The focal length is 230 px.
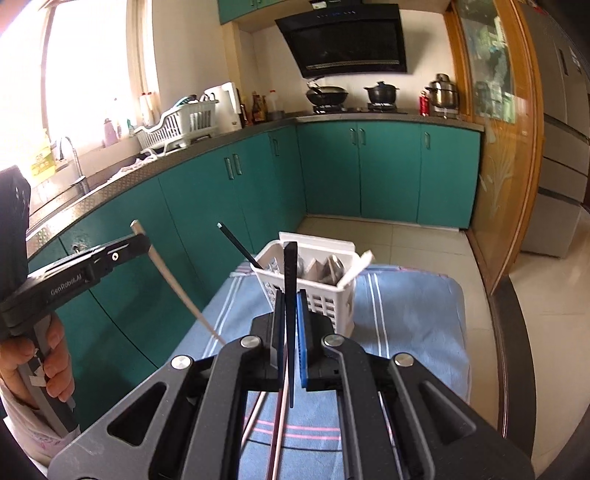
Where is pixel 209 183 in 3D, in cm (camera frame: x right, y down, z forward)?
(-31.9, -21.7, 81.7)

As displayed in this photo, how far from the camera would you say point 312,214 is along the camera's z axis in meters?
1.756

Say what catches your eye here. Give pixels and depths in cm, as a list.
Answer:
- striped blue cloth (405, 314): 36.7 cm

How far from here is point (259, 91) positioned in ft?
5.658

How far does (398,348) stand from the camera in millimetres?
317

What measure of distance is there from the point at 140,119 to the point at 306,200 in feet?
4.268

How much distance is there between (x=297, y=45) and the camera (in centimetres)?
126.6

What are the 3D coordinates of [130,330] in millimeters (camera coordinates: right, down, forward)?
(-507, 284, 537)

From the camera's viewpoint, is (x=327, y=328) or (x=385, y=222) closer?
(x=327, y=328)

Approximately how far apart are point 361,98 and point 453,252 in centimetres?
134.6

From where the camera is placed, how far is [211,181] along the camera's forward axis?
0.824 metres

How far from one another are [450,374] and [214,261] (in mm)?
872

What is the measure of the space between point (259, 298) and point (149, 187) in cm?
47.2

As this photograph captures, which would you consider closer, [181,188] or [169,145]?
[181,188]

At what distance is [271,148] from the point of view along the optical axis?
1.187m

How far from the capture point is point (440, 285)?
39.9 centimetres

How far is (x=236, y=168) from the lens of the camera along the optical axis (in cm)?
95.1

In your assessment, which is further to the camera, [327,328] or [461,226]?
[461,226]
